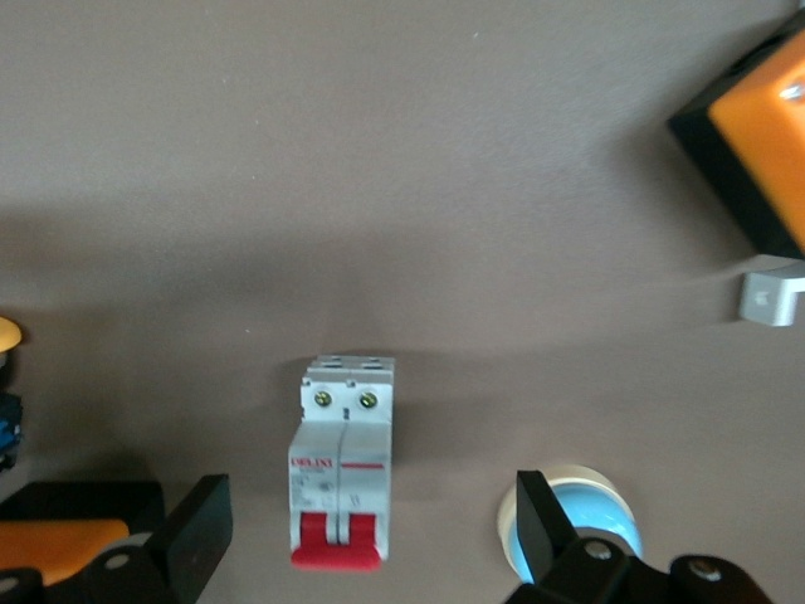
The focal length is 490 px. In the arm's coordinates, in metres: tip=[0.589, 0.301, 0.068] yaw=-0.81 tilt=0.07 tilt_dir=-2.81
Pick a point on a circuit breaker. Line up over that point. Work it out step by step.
Circuit breaker: at (341, 472)
Where the gripper would land: (375, 466)
Error right in the picture ~ -0.013 m
Error up in the picture ~ -0.002 m
Picture right, in the arm's axes = (cos(yaw), sin(yaw)) = (cos(-0.81), sin(-0.81)) = (0.689, -0.724)
Picture up, in the arm's axes = (-sin(yaw), cos(yaw)) = (0.724, 0.689)
Move = error right * picture right + error up * picture up = -0.013 * (0.689, -0.724) + (-0.002) * (0.724, 0.689) = (-0.010, 0.008) m
Target = tip + move = (0.589, 0.301) + (-0.010, 0.008) = (0.579, 0.309) m
Length of the move = sqrt((-0.010)**2 + 0.008**2) = 0.013 m
Lined up to begin with (within 0.02 m)? 0.013 < 0.02, so yes
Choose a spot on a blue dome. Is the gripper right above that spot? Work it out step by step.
Blue dome: at (591, 510)
Where the gripper would land: (375, 466)
Error right in the picture ~ 0.092 m
Error up in the picture ~ -0.042 m
Picture right, in the arm's axes = (cos(yaw), sin(yaw)) = (cos(-0.81), sin(-0.81)) = (0.689, -0.724)
Picture up, in the arm's axes = (-sin(yaw), cos(yaw)) = (0.724, 0.689)
Move = error right * picture right + error up * picture up = 0.092 * (0.689, -0.724) + (-0.042) * (0.724, 0.689) = (0.033, -0.096) m
Target = tip + move = (0.589, 0.301) + (0.033, -0.096) = (0.622, 0.205) m
Length of the move = sqrt(0.033**2 + (-0.096)**2) = 0.102 m
Lined up (within 0.02 m)? 0.102 >= 0.02, so no
